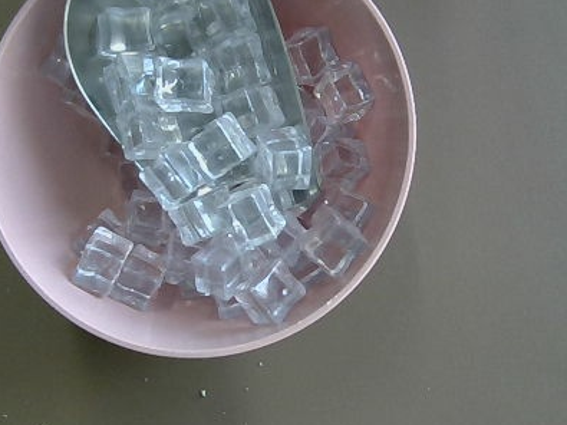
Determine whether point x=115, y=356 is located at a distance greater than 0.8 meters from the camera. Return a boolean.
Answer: false
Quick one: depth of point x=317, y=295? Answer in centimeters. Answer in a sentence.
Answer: From where the picture was taken, point x=317, y=295 is about 30.2 centimeters away.
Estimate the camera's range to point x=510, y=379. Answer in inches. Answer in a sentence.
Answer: Relative to the camera, point x=510, y=379 sits at a depth of 14.6 inches.
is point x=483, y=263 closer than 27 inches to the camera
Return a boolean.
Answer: true
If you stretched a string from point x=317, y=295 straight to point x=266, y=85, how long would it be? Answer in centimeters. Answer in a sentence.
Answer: Going straight from point x=317, y=295 to point x=266, y=85 covers 9.9 centimeters.
